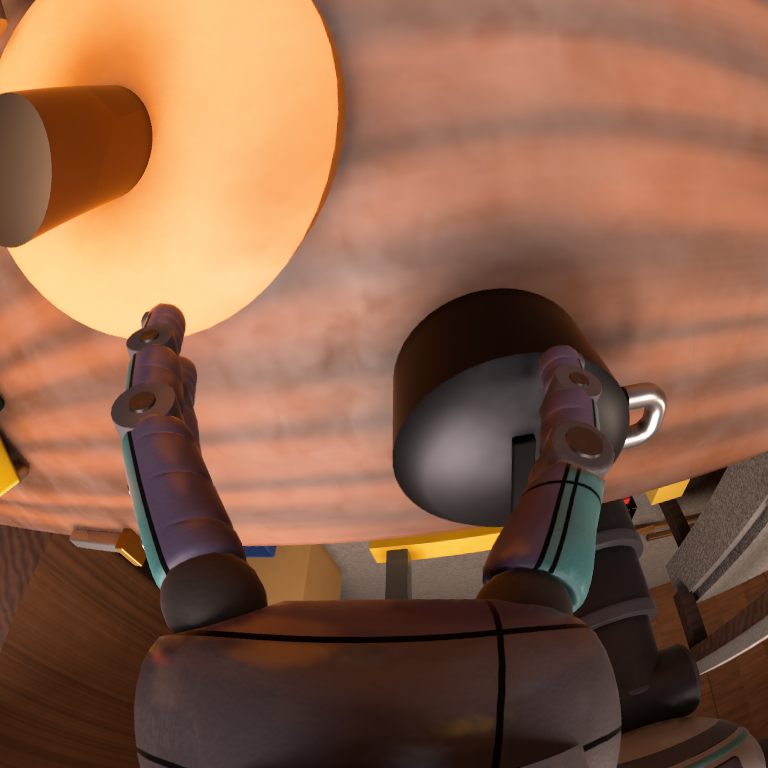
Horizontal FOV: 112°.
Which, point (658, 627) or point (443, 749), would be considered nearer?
point (443, 749)

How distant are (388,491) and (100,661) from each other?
96.26 inches

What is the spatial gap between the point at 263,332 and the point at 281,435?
6.4 cm

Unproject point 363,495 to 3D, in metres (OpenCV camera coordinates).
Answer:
(-0.013, 0.070, 0.239)

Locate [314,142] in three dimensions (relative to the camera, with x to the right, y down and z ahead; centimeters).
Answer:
(-2.1, -7.4, 10.4)

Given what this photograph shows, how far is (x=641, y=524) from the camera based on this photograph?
5.280ft

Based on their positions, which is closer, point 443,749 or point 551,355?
point 443,749

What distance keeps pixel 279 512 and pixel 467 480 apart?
0.164 meters

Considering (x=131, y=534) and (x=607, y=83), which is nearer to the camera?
(x=607, y=83)

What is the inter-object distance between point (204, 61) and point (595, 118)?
0.447ft

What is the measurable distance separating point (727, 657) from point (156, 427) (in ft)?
4.647

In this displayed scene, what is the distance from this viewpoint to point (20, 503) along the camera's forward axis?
30.4cm

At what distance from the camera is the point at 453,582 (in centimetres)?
191.1

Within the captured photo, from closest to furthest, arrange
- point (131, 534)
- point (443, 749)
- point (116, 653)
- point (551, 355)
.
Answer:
point (443, 749) → point (551, 355) → point (131, 534) → point (116, 653)

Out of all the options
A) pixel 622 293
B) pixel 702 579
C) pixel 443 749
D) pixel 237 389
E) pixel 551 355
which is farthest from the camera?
pixel 702 579

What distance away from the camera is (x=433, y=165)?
0.126m

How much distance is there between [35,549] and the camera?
0.570 m

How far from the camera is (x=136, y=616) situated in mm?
1797

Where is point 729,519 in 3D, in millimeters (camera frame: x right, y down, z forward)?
(1049, 411, 822)

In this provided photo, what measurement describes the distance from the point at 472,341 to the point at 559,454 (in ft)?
0.235

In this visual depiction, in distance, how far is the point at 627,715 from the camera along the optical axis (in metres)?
0.226

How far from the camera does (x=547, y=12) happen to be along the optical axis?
3.37 inches

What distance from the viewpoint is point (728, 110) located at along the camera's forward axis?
0.093 metres
